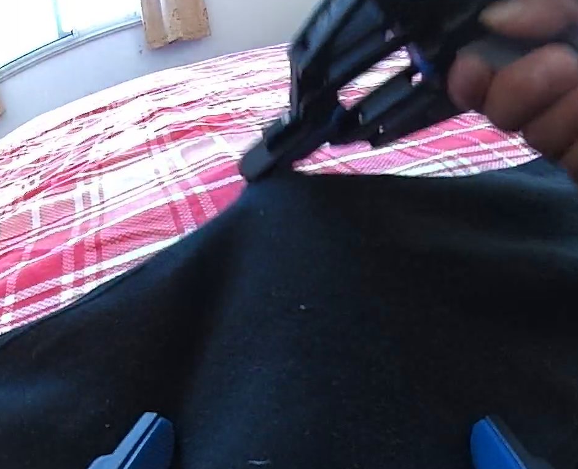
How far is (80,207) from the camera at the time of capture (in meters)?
0.249

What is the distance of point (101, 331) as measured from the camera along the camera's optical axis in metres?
0.118

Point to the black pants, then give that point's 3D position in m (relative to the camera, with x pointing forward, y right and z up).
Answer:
(331, 324), at (0.112, 0.013, -0.027)

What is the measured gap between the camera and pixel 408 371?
101 mm

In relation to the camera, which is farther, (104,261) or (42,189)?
(42,189)

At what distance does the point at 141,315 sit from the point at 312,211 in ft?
0.253

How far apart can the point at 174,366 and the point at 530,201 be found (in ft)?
0.582

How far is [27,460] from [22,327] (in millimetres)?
55

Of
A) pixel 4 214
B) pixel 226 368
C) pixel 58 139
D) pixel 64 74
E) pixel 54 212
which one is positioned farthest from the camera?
pixel 64 74

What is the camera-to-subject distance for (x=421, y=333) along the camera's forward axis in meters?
0.110

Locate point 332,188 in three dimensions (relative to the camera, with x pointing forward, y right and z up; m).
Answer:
(0.165, 0.019, 0.021)

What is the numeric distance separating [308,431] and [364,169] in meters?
0.187

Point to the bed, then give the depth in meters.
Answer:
[86,213], 0.237 meters

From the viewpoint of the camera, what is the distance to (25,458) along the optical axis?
83mm

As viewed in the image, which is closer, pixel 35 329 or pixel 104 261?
pixel 35 329

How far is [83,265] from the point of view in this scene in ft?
0.595

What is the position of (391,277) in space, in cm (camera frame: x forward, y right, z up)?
(12.5, 3.5, -1.4)

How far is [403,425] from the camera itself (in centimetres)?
8.9

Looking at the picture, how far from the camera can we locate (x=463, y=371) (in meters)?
0.101
